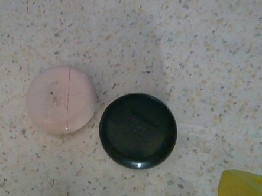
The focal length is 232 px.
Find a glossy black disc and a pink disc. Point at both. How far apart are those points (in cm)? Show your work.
Glossy black disc: at (138, 130), depth ≈ 14.1 cm
Pink disc: at (61, 100), depth ≈ 15.4 cm
Gap in the image plane ≈ 5.2 cm
Depth gap = 15.4 - 14.1 = 1.3 cm
Straight-line distance = sqrt(gap in the image plane^2 + depth gap^2) = sqrt(5.2^2 + 1.3^2) = 5.4 cm
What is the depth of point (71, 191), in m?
0.152
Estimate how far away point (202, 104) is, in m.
0.163
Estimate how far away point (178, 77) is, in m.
0.172
